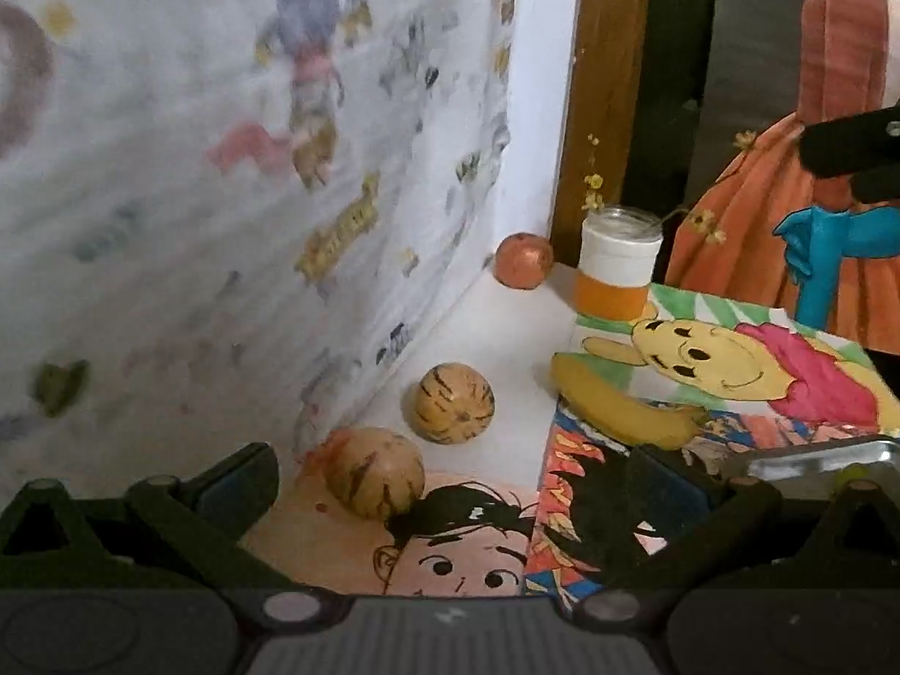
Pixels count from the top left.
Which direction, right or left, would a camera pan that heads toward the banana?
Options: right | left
right
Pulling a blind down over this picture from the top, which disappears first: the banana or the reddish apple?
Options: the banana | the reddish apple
the reddish apple
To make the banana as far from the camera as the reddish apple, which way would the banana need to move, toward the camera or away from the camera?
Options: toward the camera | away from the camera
away from the camera
